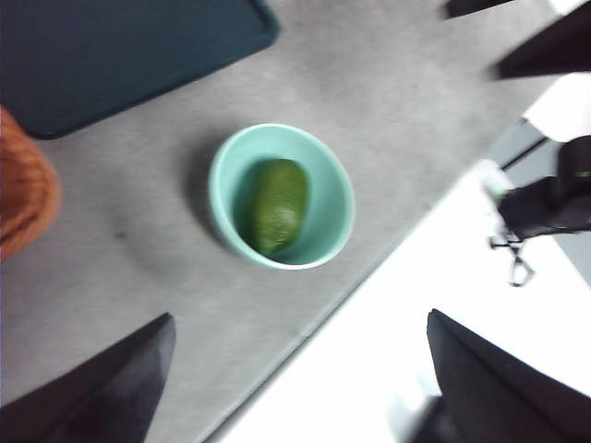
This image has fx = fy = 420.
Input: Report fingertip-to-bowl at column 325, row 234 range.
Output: 22.9 cm.
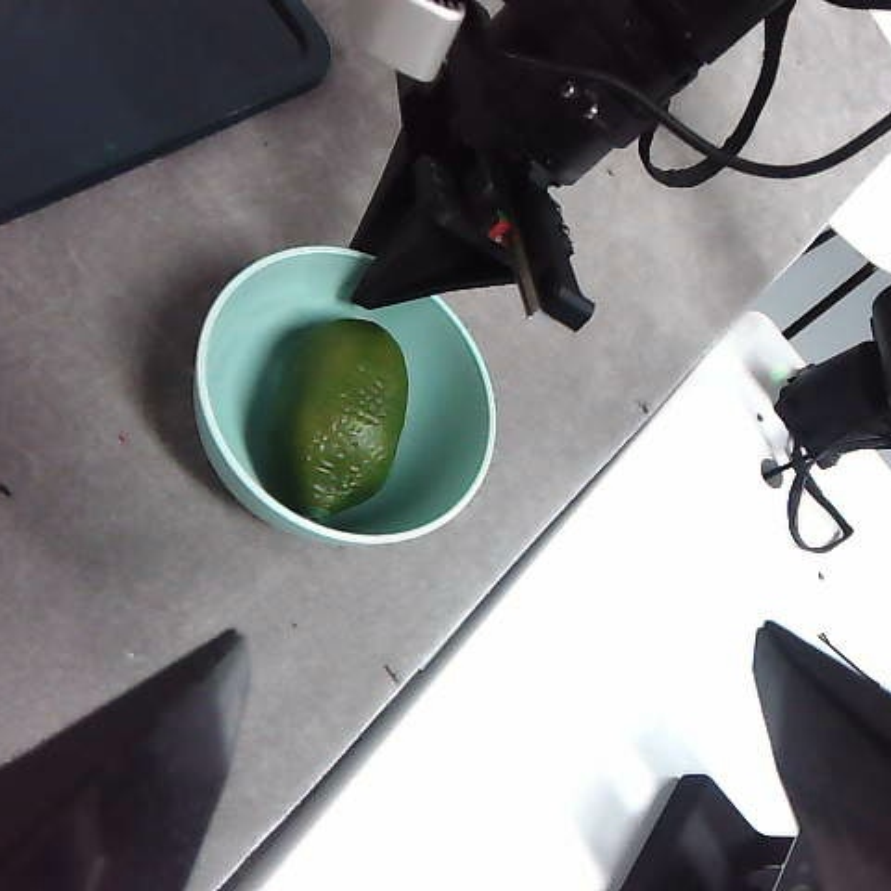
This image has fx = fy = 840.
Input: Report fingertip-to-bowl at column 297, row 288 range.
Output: 25.3 cm.
